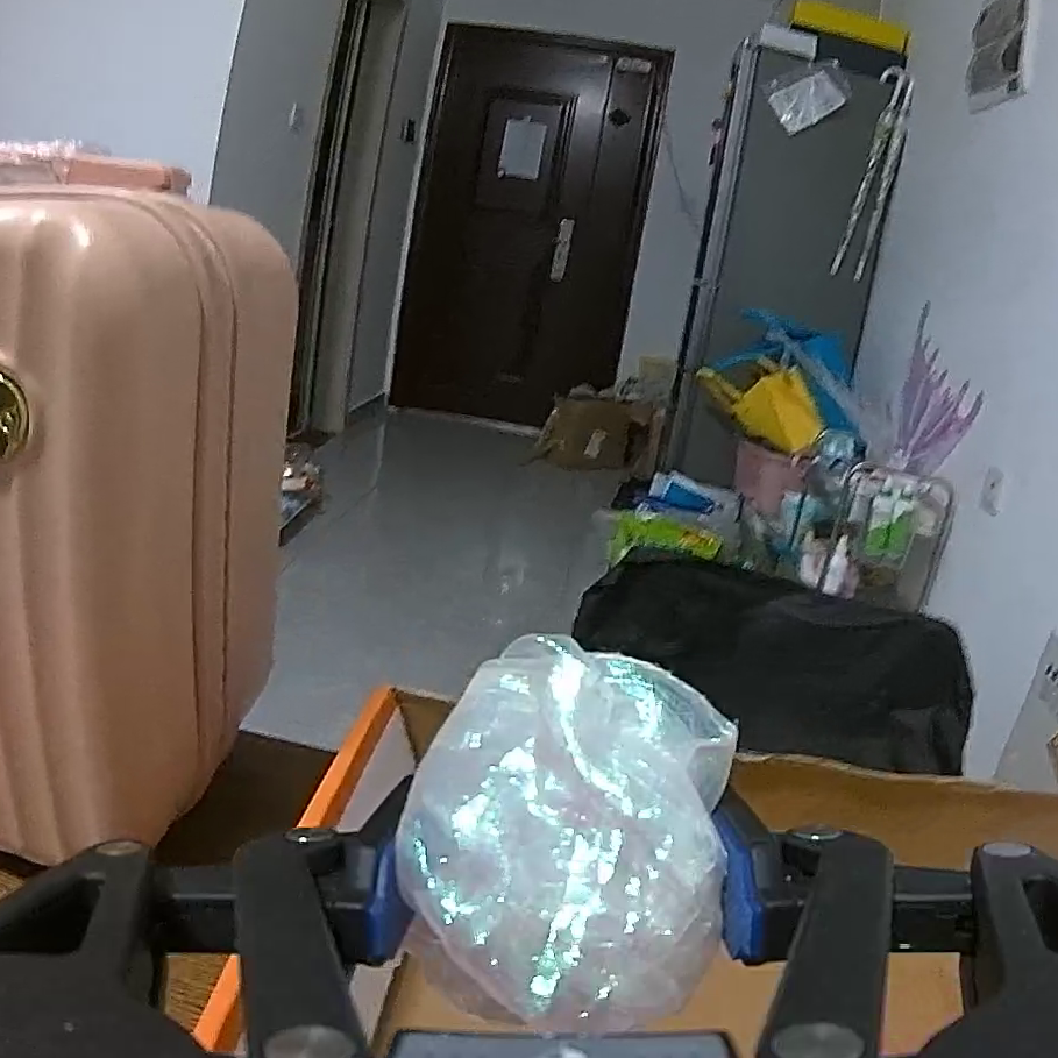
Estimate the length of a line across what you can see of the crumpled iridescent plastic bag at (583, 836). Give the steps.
Real span ≈ 4.5 cm
Edge pixels: (399, 822), (722, 847)
Span in pixels = √((722 − 399)² + (847 − 822)²) = 324 px
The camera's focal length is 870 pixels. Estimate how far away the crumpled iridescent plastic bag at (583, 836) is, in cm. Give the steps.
Distance = focal length × real span / span in pixels = 870 × 4.5 / 324 = 12.1 cm
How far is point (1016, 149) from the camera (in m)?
1.555
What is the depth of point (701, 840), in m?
0.113
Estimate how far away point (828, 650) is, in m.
1.024
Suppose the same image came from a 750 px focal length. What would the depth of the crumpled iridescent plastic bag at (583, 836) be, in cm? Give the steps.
Distance = focal length × real span / span in pixels = 750 × 4.5 / 324 = 10.4 cm
